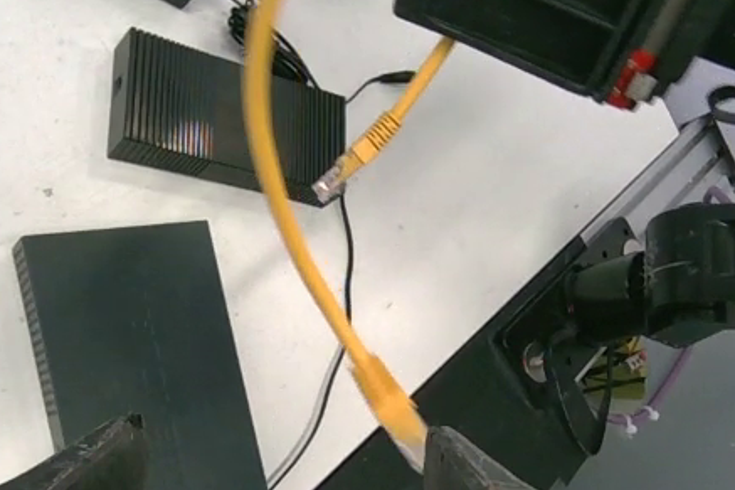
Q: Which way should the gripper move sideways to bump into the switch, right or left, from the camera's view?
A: Left
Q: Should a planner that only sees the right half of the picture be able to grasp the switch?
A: No
